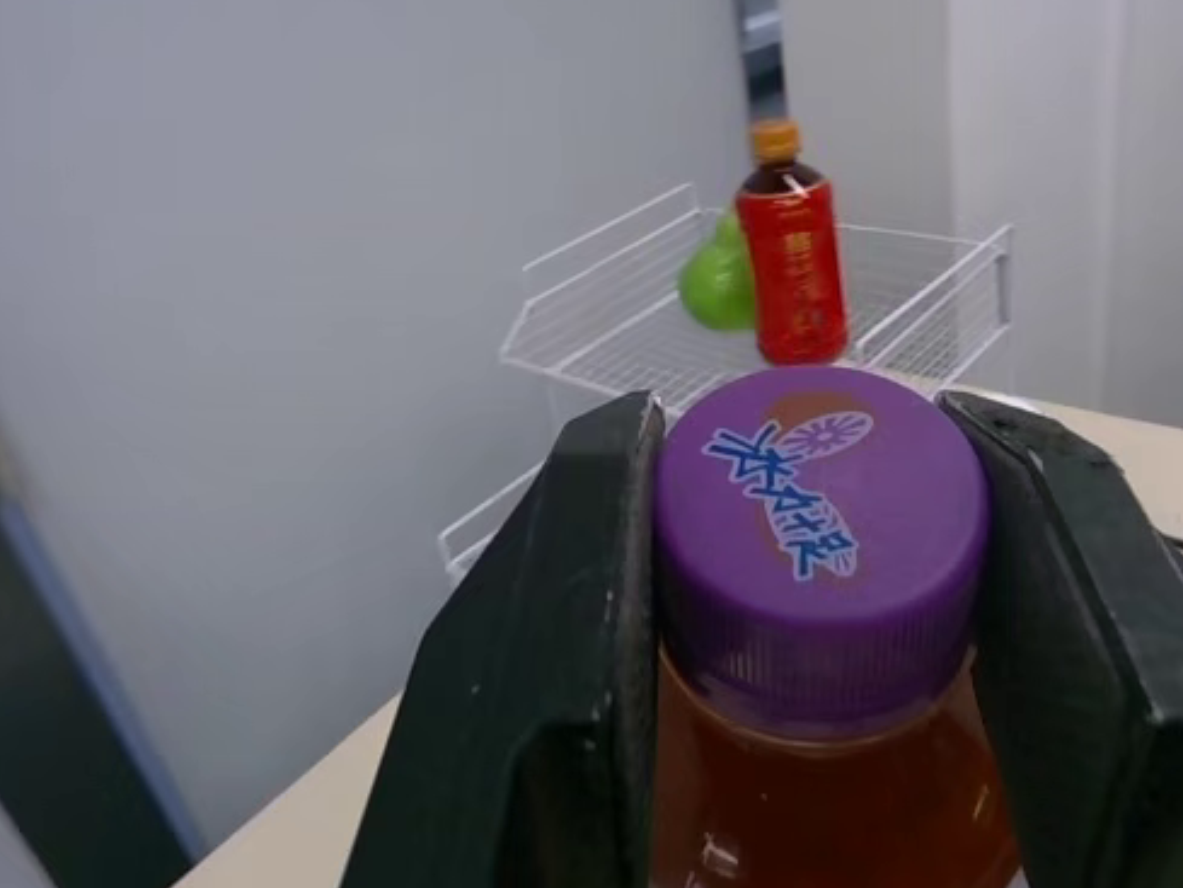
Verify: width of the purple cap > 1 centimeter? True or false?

True.

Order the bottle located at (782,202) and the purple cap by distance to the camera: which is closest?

The purple cap.

